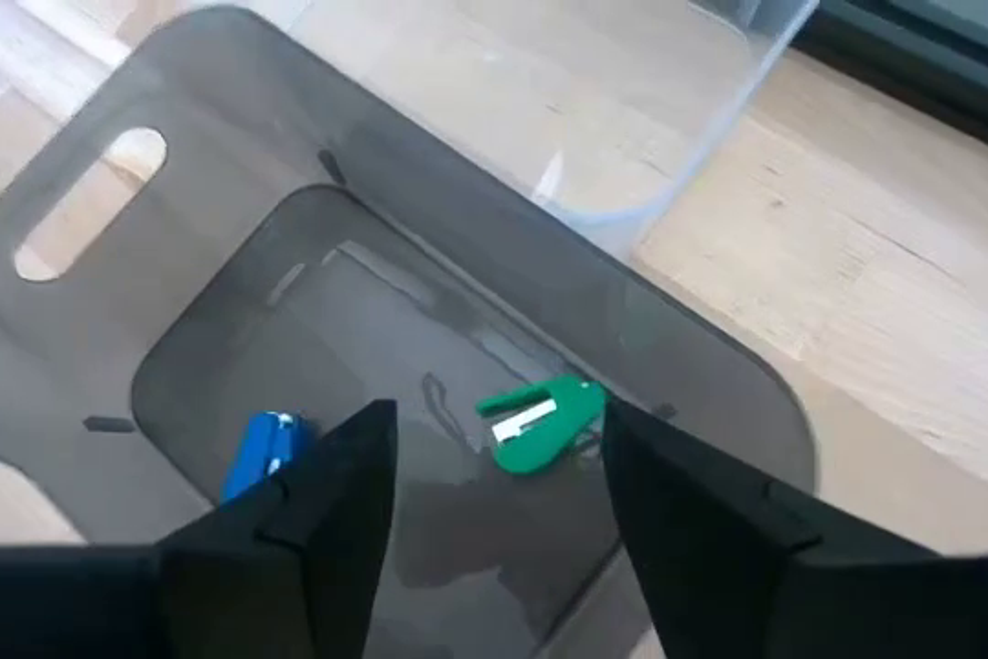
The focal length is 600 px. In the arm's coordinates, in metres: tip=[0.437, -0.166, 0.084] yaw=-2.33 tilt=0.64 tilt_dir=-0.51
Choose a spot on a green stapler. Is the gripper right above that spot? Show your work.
Green stapler: pixel (536, 420)
Spot straight below the gripper: (534, 454)
Error right in the image ≈ 0.001 m
Error up in the image ≈ 0.011 m
Image right, in the arm's axes = (cos(yaw), sin(yaw)) = (cos(-2.33), sin(-2.33)) = (-0.688, -0.725)
Image up, in the arm's axes = (-sin(yaw), cos(yaw)) = (0.725, -0.688)
Move = error right × image right + error up × image up = 0.001 × (-0.688, -0.725) + 0.011 × (0.725, -0.688) = (0.007, -0.008) m
New position = tip + move = (0.437, -0.166) + (0.007, -0.008) = (0.444, -0.174) m
Length of the move = √(0.007² + (-0.008)²) = 0.011 m
Lined up (within 0.02 m)? 0.011 < 0.02, so yes
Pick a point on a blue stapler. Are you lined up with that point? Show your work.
Blue stapler: pixel (258, 454)
Spot straight below the gripper: (534, 454)
Error right in the image ≈ -0.092 m
Error up in the image ≈ 0.000 m
Image right, in the arm's axes = (cos(yaw), sin(yaw)) = (cos(-2.33), sin(-2.33)) = (-0.688, -0.725)
Image up, in the arm's axes = (-sin(yaw), cos(yaw)) = (0.725, -0.688)
Move = error right × image right + error up × image up = -0.092 × (-0.688, -0.725) + 0.000 × (0.725, -0.688) = (0.063, 0.067) m
New position = tip + move = (0.437, -0.166) + (0.063, 0.067) = (0.500, -0.099) m
Length of the move = √(0.063² + 0.067²) = 0.092 m
Lined up (within 0.02 m)? 0.092 ≥ 0.02, so no
